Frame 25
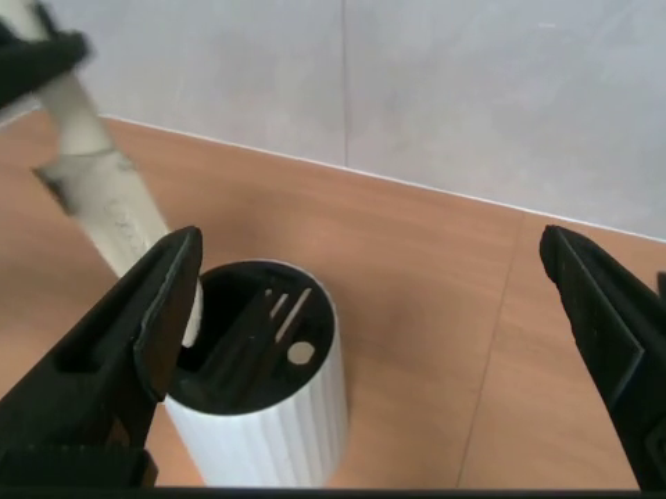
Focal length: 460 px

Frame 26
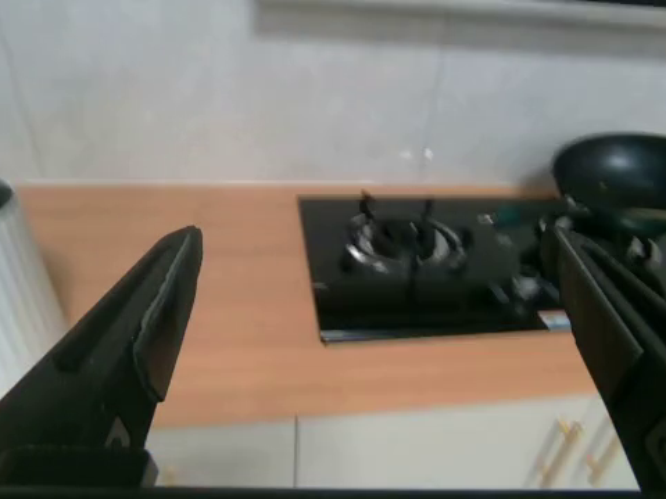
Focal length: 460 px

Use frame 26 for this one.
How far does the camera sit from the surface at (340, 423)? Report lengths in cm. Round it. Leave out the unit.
50
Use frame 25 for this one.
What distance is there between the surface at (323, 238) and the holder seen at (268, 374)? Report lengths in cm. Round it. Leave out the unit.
42
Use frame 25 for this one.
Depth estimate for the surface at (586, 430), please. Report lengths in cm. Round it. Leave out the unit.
48
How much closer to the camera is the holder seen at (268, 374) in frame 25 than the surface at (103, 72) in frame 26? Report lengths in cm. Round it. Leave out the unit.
48
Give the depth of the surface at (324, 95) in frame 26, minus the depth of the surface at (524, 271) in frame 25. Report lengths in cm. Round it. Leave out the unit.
23
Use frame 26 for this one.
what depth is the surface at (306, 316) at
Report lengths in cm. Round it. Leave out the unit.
61
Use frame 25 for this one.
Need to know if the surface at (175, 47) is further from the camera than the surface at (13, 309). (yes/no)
yes
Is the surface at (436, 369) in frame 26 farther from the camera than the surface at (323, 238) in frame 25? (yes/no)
no
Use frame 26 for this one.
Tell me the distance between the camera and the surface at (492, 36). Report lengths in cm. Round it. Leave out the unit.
86
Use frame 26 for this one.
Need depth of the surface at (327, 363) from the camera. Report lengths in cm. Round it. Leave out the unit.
54
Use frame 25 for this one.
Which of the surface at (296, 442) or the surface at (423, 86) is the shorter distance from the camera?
surface at (296, 442)
